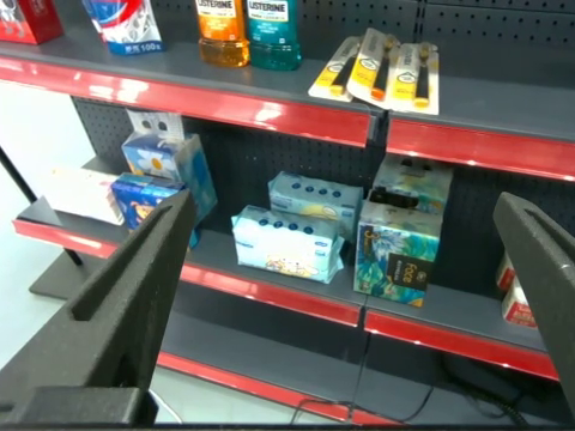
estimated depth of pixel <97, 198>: 0.89 m.
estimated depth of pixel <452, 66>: 0.56 m.
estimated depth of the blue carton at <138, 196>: 0.79 m.
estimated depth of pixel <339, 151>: 0.85 m.
